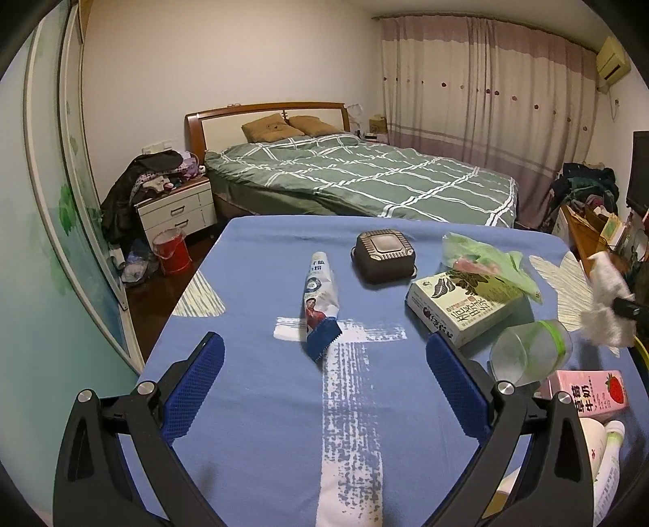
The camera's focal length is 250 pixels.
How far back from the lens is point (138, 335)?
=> 1086 mm
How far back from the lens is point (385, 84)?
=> 2628 mm
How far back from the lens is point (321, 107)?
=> 2397 mm
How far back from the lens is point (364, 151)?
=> 1880 mm
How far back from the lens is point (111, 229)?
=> 1262 mm
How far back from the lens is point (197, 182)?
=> 1574 mm
